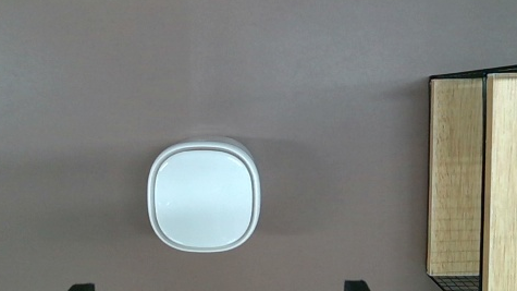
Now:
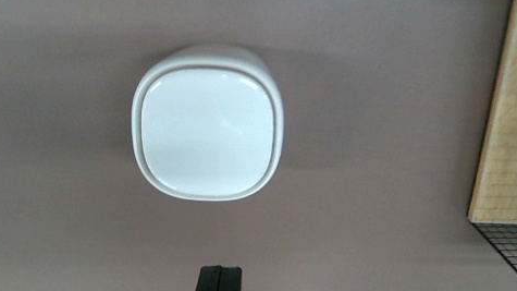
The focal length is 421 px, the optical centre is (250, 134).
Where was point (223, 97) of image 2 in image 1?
[215, 170]
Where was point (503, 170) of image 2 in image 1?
[447, 228]
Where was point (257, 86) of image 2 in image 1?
[239, 162]
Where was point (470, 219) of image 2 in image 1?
[428, 273]
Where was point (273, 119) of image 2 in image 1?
[252, 185]
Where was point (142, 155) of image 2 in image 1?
[154, 217]
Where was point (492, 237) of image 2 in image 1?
[449, 288]
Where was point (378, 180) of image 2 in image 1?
[347, 242]
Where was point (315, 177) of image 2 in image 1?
[294, 241]
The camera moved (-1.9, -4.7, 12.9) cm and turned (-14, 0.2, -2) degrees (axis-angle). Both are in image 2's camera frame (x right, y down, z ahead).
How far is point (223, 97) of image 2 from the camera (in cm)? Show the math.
Same point in image 1: (215, 170)
Lens distortion: small
Without the rotation = (215, 170) rotated by (14, -0.2, 2) degrees = (214, 65)
Parallax in y = 65 - 97 = -32 px
Pixels from centre = 65 - 134 = -69 px
Depth = (focal length * move down - pixels from centre * move ahead) / parallax = (421 * (-4.7) - (-69) * 12.9) / (-32) = (-1978.7 - (-890.1)) / (-32) = -1088.6 / (-32) = 34.0 cm
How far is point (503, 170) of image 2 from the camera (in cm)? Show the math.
Same point in image 1: (447, 228)
Lens distortion: small
Without the rotation = (447, 228) rotated by (14, -0.2, 2) degrees = (439, 130)
Parallax in x = 439 - 503 = -64 px
Pixels from centre = 439 - 250 = 189 px
Depth = (focal length * move right - pixels from centre * move ahead) / parallax = (421 * (-1.9) - 189 * 12.9) / (-64) = (-799.9 - 2438.1) / (-64) = -3238 / (-64) = 50.6 cm
